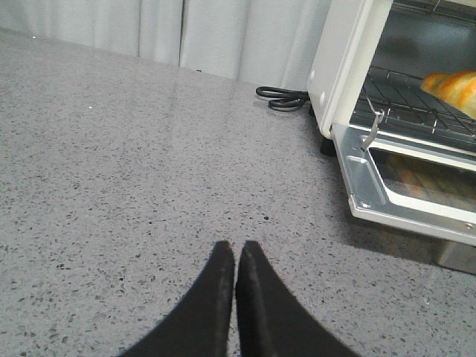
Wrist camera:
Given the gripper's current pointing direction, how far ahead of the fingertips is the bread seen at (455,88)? About 28.6 cm.
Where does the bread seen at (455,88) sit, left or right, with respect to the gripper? Right.
